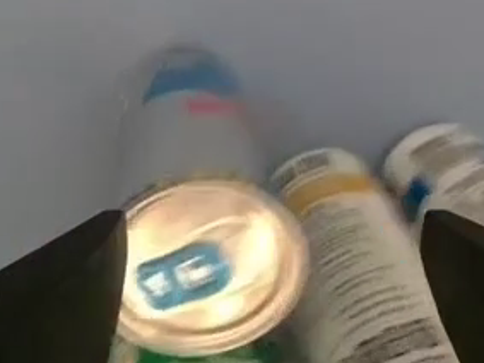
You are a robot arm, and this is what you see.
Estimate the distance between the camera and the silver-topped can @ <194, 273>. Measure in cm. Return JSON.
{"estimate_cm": 14.2}

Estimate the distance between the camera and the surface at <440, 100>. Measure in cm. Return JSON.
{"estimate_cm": 27.7}

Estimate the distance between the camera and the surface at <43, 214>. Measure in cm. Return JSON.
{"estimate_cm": 29.0}

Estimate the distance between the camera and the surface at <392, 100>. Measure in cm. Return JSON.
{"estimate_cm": 27.5}

